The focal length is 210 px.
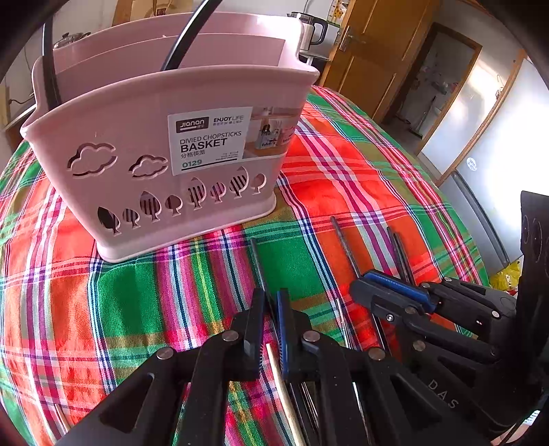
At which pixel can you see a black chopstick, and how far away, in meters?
(256,260), 0.139 meters

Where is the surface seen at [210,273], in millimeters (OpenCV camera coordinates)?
(-39, 21, 126)

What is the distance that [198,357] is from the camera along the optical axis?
6.4 centimetres

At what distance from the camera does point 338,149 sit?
9.38 inches

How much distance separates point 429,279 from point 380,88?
5.365ft

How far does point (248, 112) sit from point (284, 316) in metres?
0.095

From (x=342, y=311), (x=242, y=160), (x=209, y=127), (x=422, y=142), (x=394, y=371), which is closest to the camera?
(x=394, y=371)

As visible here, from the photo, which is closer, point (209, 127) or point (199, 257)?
point (209, 127)

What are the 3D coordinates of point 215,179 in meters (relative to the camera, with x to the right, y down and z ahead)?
(-0.032, -0.034, 0.113)

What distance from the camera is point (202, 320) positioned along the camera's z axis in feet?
0.367

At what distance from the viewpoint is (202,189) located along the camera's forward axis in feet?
0.378

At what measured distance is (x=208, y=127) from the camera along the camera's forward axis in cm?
8.1

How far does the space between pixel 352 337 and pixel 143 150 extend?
16.1cm

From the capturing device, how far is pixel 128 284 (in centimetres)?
10.9

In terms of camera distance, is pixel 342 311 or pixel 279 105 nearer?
pixel 279 105

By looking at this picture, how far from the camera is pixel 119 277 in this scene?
109 mm

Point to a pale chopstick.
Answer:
(280, 377)

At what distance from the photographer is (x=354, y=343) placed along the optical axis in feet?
0.403

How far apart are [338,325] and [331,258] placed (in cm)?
5.0
